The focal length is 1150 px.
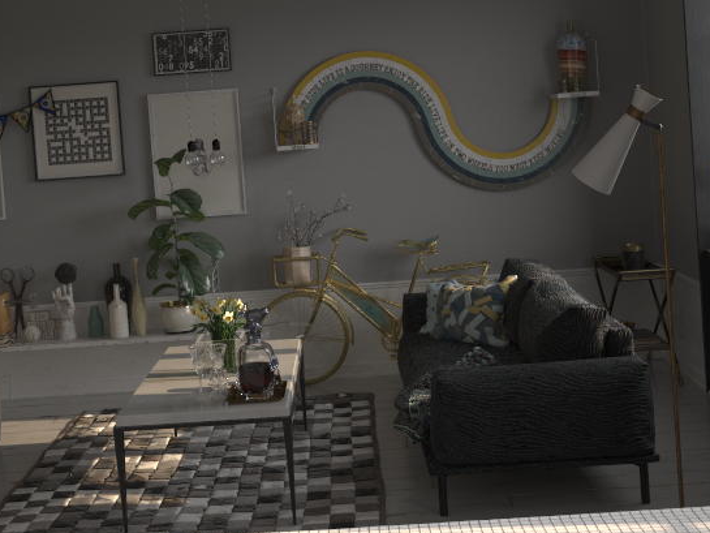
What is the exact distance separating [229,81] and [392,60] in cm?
104

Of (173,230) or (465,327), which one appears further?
(173,230)

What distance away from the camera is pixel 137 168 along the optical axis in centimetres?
731

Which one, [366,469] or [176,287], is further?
[176,287]

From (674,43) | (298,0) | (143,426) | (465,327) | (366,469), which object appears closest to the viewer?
(143,426)

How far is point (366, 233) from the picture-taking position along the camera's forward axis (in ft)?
24.2

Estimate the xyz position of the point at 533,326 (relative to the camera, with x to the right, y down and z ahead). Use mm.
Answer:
(808, 267, 5323)

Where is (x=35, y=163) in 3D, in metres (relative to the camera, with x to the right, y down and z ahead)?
(-2.04, -0.66, 7.27)

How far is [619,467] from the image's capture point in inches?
211

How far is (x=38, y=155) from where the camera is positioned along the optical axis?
286 inches

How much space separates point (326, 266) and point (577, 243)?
1.60 m

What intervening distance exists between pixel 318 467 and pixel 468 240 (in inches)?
90.9

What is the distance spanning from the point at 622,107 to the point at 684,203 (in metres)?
0.87

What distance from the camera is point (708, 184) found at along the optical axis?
639 centimetres

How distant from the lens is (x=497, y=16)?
23.7ft

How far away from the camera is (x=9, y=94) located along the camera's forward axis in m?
7.25

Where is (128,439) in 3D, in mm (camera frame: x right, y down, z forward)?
(-1218, 924, 6246)

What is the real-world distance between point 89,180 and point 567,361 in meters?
3.69

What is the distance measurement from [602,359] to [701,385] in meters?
2.05

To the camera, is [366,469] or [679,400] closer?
[366,469]

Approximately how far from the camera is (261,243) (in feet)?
24.2

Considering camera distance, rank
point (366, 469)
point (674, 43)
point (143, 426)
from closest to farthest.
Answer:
point (143, 426) < point (366, 469) < point (674, 43)

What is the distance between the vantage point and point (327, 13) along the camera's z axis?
7.20 m
